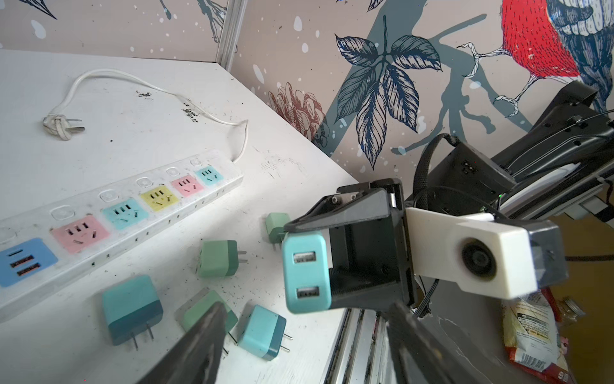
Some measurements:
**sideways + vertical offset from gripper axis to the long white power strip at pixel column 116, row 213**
0.222 m left and 0.053 m down.

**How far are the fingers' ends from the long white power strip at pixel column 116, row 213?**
About 0.277 m.

